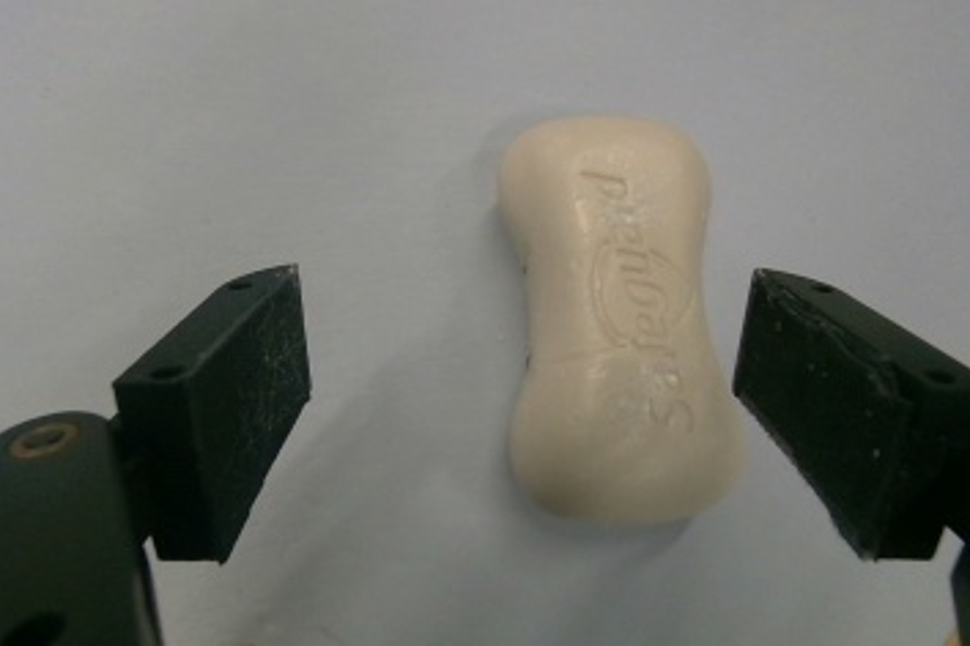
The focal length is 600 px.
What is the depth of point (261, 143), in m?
0.158
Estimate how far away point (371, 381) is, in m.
0.148
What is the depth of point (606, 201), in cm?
12.9
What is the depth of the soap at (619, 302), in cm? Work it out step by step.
Actual span ≈ 8.9 cm
Opposite edges: (613, 118), (627, 523)
Span in pixels = √((627 - 613)² + (523 - 118)²) = 405 px
Depth = focal length · actual span / span in pixels = 600 · 8.9 / 405 = 13.2 cm
